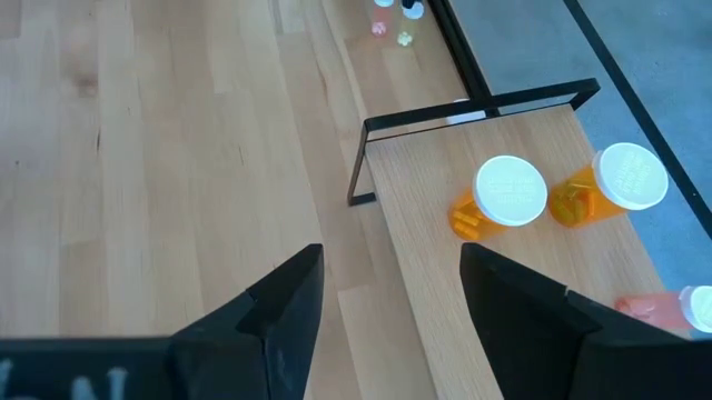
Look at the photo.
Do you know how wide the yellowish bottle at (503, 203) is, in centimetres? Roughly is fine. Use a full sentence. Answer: The span of the yellowish bottle at (503, 203) from edge to edge is 4 cm.
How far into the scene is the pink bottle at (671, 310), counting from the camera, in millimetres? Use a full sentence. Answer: The pink bottle at (671, 310) lies at roughly 229 mm from the camera.
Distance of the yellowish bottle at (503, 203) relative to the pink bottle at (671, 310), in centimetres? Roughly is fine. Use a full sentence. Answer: The distance from the pink bottle at (671, 310) to the yellowish bottle at (503, 203) is 13 cm.
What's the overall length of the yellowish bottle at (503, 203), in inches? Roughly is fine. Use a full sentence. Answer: A ruler laid along the yellowish bottle at (503, 203) would read about 3 in.
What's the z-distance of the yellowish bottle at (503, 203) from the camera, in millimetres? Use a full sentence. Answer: Looking through the camera, the yellowish bottle at (503, 203) is about 222 mm away.
